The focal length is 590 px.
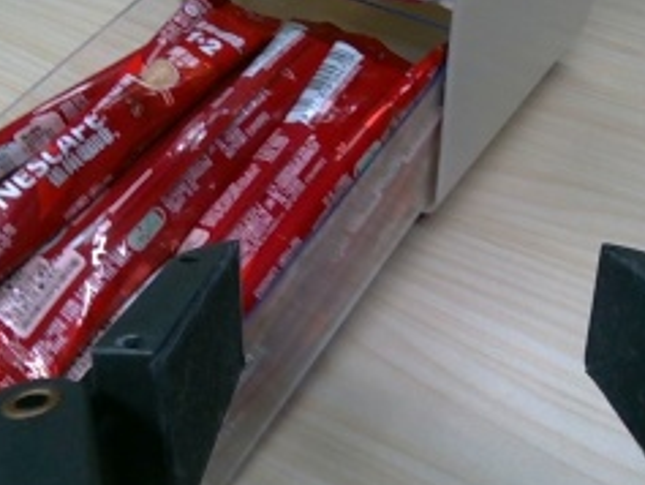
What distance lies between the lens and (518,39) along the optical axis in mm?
218

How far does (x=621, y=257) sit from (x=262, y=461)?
0.139m

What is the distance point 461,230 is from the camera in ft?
0.804

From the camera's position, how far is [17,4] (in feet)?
1.262

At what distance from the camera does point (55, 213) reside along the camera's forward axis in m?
0.182

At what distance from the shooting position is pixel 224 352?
9.3 centimetres

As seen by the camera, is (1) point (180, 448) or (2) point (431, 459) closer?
(1) point (180, 448)

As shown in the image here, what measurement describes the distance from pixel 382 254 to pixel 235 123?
2.67 inches

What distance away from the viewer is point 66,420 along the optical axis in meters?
0.064

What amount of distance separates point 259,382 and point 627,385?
4.19 inches

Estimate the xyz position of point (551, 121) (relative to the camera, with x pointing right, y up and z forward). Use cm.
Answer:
(11.2, 5.9, 28.3)

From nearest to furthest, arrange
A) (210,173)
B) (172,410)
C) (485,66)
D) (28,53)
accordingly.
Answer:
(172,410), (210,173), (485,66), (28,53)

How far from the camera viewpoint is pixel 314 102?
0.182 meters

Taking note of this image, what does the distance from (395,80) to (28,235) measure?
0.120 metres

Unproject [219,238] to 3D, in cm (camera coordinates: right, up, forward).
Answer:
(-2.8, 0.1, 16.6)

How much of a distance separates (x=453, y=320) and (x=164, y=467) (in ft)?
0.527

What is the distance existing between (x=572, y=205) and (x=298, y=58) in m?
0.136

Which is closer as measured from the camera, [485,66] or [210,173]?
[210,173]

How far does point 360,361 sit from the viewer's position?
0.694 ft

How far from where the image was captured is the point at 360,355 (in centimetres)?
21.3

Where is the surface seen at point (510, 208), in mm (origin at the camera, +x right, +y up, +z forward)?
(81, 15, 250)

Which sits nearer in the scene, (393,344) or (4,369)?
(4,369)

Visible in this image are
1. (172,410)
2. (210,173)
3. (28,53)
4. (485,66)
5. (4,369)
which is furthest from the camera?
(28,53)
